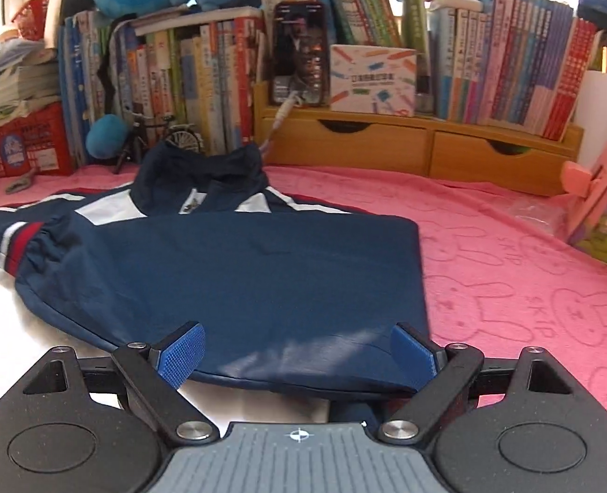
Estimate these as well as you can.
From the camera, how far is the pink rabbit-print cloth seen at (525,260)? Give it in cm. 31.5 centimeters
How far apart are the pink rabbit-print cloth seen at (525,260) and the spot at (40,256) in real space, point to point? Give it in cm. 46.8 centimeters
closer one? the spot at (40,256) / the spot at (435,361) the spot at (435,361)
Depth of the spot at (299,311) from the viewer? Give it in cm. 23.0 centimeters
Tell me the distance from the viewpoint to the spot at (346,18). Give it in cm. 43.2 centimeters
